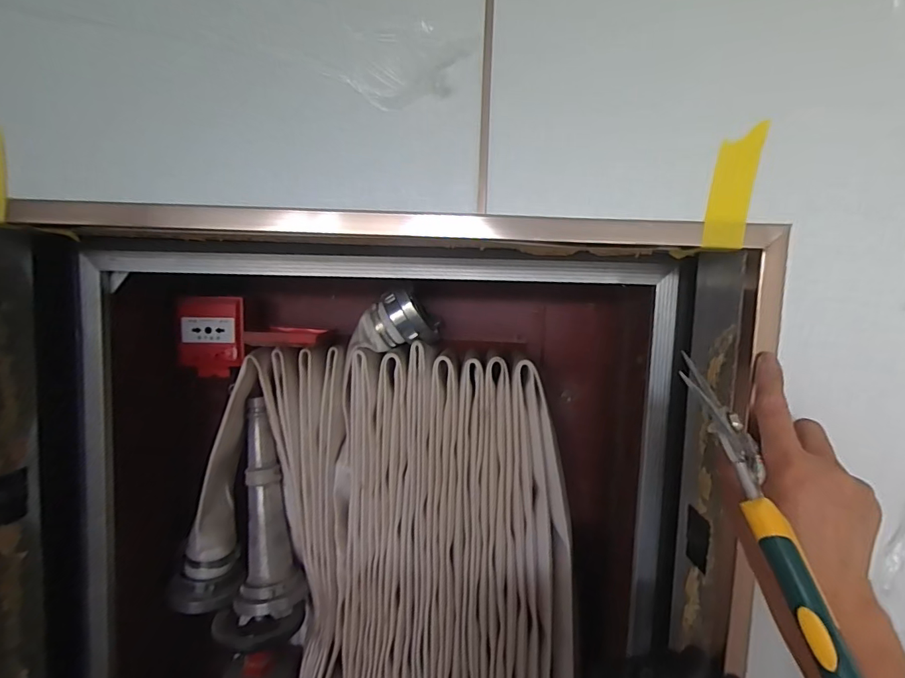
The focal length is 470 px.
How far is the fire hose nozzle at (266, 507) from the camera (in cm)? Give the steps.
Edge pixels: (260, 397), (245, 625)
Physical size ≈ 34.5 cm
Size in the image = √((260 − 245)² + (625 − 397)²) = 228 px
Depth = focal length × physical size ÷ size in the image = 470 × 34.5 ÷ 228 = 71.1 cm
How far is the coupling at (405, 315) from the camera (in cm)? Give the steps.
Edge pixels: (373, 325), (436, 325)
Physical size ≈ 9.1 cm
Size in the image = 436 − 373 = 63 px
Depth = focal length × physical size ÷ size in the image = 470 × 9.1 ÷ 63 = 67.9 cm
